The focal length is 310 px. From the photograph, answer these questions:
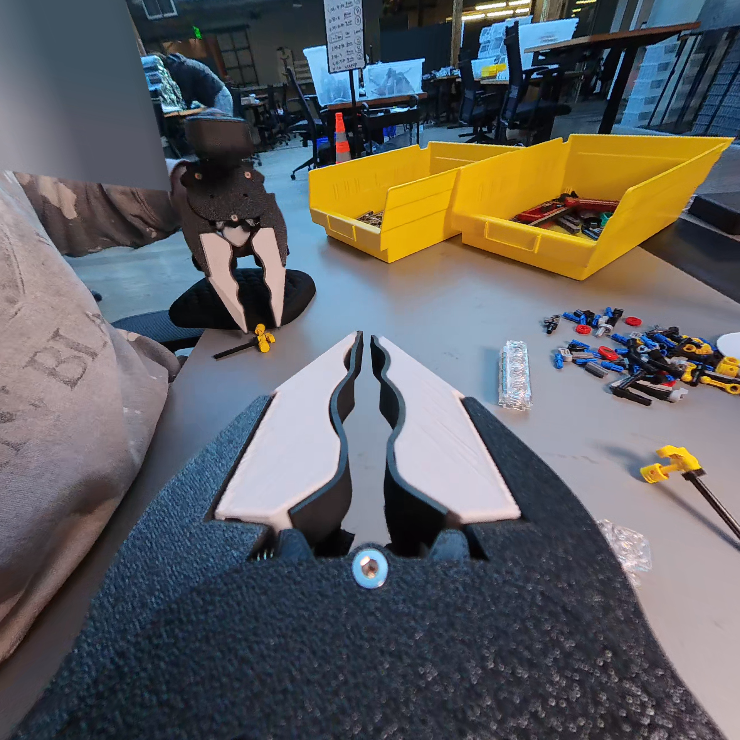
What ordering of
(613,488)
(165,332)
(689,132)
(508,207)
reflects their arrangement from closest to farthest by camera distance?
(613,488)
(165,332)
(508,207)
(689,132)

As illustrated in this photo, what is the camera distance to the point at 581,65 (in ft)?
14.10

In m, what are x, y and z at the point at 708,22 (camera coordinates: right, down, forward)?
(3.642, -3.737, 3.336)

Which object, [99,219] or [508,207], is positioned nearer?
[99,219]

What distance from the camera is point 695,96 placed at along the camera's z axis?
12.027 feet

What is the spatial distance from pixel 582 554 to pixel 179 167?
0.41 metres

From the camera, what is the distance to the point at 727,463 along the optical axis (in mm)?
199

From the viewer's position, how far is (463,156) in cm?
57.7

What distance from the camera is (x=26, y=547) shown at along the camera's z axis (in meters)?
0.16

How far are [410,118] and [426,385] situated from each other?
108.53 inches

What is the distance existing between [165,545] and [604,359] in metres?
0.33

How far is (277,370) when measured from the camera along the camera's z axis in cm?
30.9

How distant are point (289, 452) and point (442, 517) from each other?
39 mm

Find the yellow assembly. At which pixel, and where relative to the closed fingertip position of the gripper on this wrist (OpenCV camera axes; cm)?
(263, 340), offset (-11.4, -1.8, 18.2)

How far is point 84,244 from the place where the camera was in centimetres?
35.9

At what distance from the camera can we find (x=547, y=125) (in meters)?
2.96

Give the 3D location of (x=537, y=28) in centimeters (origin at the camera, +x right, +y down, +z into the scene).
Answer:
(153.7, -313.6, 285.0)

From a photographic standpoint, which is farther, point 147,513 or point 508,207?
point 508,207

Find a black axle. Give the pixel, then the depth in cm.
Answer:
[712,501], 17.0 cm
